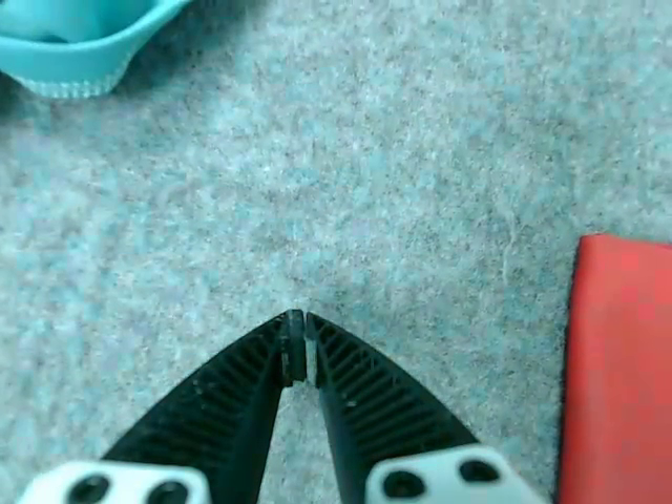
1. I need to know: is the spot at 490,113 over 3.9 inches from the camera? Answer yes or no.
Yes
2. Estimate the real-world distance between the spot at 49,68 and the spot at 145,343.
~2.9 inches
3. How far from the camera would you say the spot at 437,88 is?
~5.5 inches
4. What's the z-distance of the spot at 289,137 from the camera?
~5.4 inches
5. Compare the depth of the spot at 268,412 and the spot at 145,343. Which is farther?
The spot at 145,343
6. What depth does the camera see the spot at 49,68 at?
~4.3 inches
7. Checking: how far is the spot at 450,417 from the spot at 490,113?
~3.6 inches
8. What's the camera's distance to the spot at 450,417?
~3.5 inches
